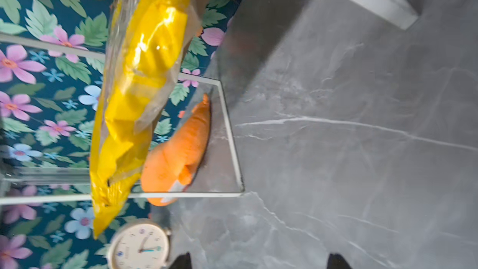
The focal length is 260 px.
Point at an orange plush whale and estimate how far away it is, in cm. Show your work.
Position in the image: (174, 158)
Endpoints: (159, 191), (197, 105)
Apparent span = sqrt((197 - 159)**2 + (191 - 105)**2) = 94 px
True span ~ 16.8 cm
Distance = focal length * true span / apparent span = 260 * 16.8 / 94 = 46.5 cm
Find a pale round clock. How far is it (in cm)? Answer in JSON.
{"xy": [138, 248], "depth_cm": 59.1}
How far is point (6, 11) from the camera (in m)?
0.409
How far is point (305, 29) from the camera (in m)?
0.299
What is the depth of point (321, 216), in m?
0.249
